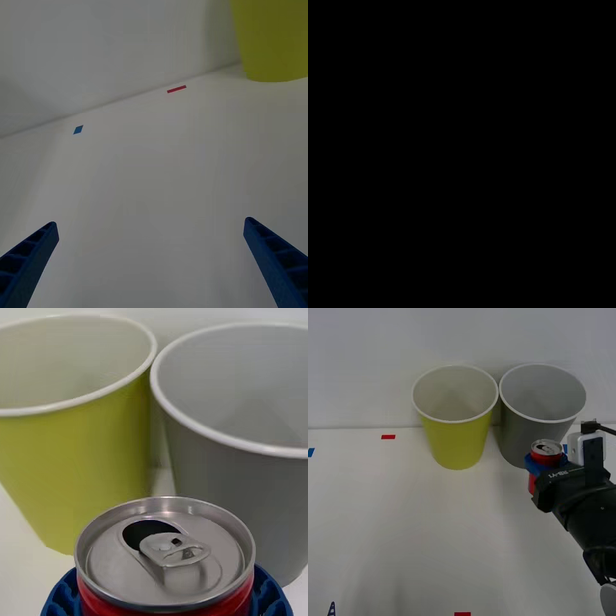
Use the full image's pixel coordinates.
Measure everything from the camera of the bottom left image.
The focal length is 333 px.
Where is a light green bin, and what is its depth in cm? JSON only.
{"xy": [45, 427], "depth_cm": 24.8}
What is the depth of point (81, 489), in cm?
31.5
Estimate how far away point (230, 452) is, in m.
0.21
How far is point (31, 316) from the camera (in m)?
0.39
